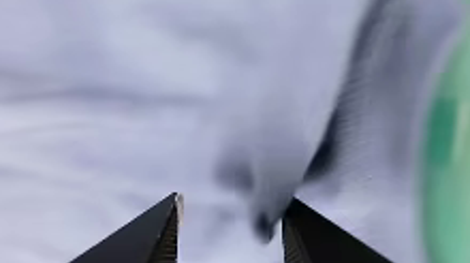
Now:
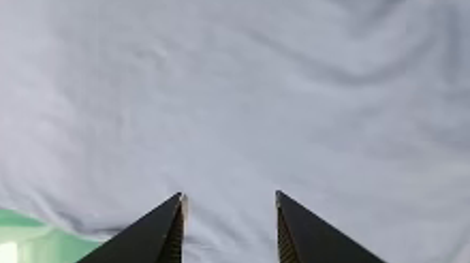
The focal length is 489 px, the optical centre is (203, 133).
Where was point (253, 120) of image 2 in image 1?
out of view
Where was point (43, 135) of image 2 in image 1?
out of view
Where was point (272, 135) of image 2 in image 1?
out of view
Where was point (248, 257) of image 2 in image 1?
out of view
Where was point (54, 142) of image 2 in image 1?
out of view
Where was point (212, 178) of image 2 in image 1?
out of view
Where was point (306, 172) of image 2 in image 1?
out of view
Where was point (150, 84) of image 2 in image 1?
out of view
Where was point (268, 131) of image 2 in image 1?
out of view
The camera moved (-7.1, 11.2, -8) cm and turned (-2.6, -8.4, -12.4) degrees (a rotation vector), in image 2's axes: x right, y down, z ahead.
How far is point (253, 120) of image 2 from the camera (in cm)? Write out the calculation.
Same point in image 1: out of view, so can't triangulate
Depth ~ 35.9 cm
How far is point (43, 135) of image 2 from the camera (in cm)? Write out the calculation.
Same point in image 1: out of view, so can't triangulate
Depth ~ 46.2 cm
